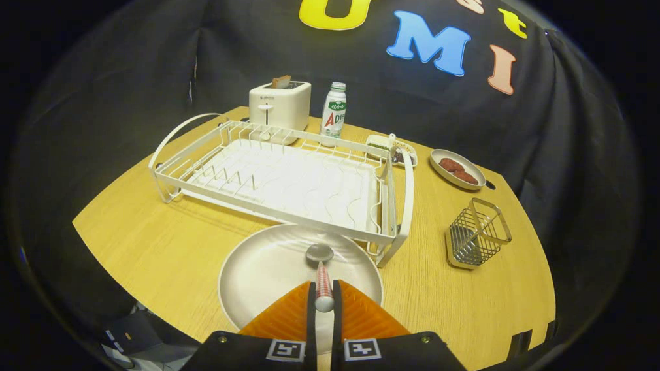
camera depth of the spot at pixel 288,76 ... 56.4 centimeters
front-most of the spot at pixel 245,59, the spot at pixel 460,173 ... The spot at pixel 460,173
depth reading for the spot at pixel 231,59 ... 76.4 centimeters
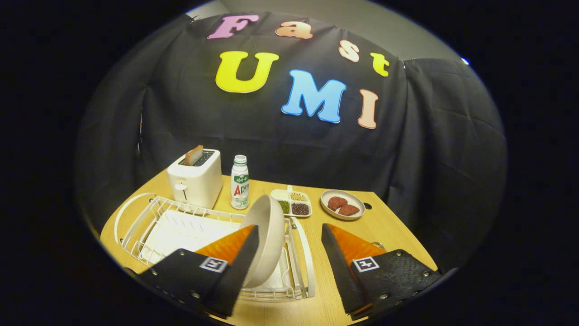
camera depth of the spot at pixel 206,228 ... 30.8 centimeters
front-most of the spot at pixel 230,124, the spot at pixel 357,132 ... The spot at pixel 230,124
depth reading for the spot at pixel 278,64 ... 63.1 centimeters
